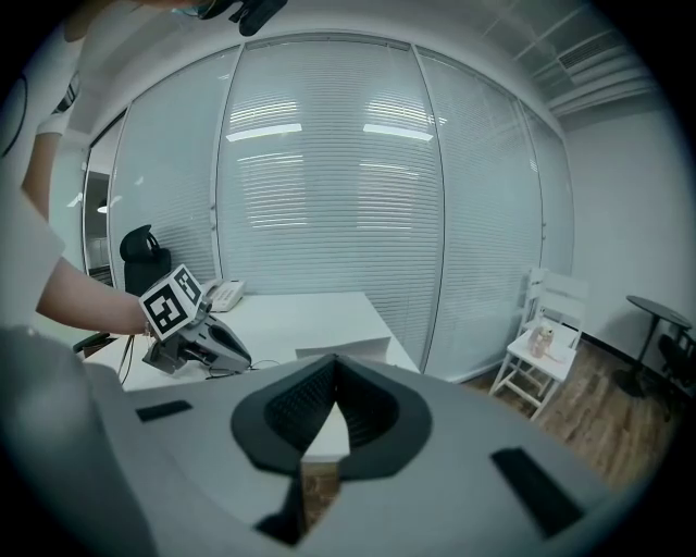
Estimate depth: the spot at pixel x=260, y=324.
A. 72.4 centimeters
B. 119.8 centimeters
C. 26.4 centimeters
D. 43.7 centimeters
D
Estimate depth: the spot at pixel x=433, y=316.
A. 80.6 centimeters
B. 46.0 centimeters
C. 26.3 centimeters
A
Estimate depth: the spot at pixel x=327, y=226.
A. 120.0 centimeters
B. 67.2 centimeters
B
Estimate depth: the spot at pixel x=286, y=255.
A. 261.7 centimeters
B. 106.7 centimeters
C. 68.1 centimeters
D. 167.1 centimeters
C
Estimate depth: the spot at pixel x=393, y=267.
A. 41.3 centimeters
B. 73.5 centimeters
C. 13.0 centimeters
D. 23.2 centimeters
B
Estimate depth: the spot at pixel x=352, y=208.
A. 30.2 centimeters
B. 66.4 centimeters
B
